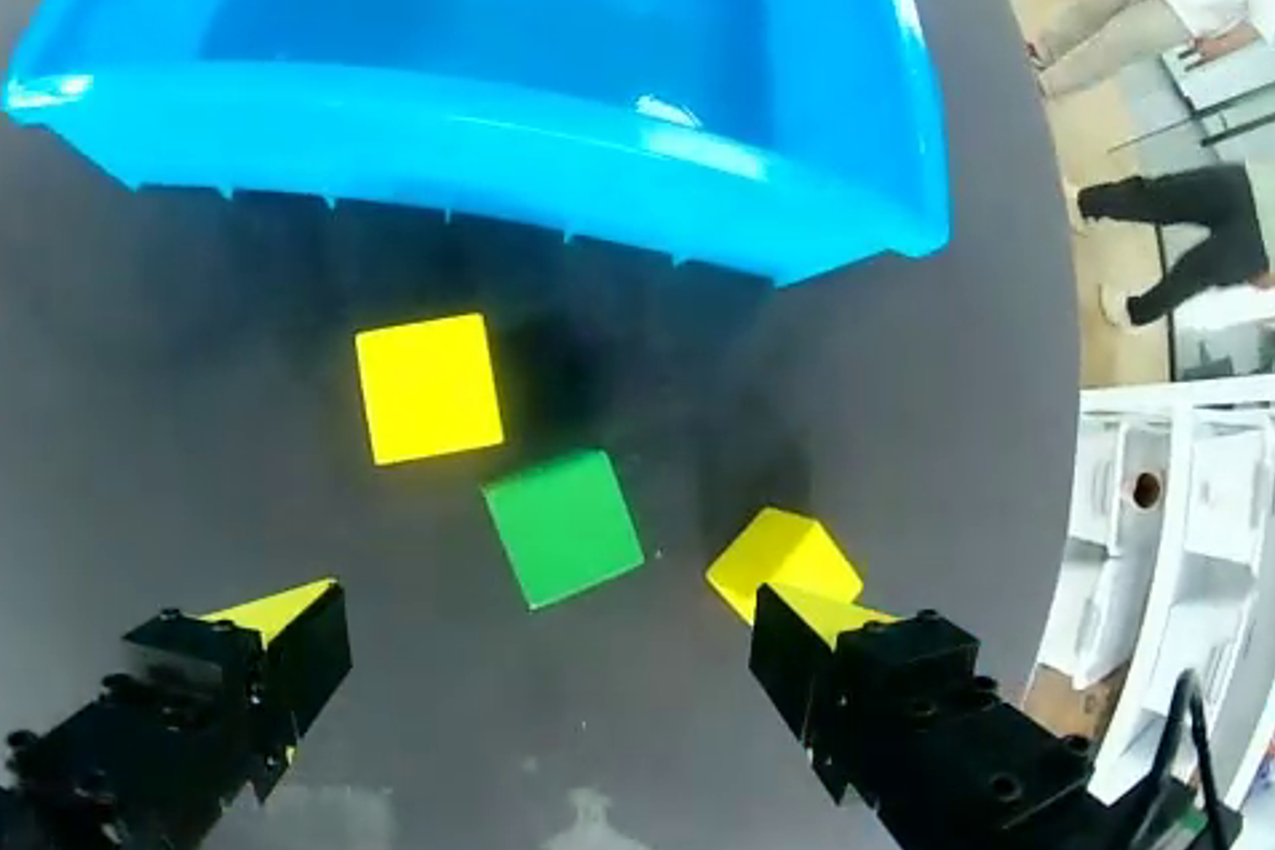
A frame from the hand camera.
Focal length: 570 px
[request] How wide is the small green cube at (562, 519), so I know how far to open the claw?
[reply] 29 millimeters.
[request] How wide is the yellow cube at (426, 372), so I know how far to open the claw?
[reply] 29 millimeters.
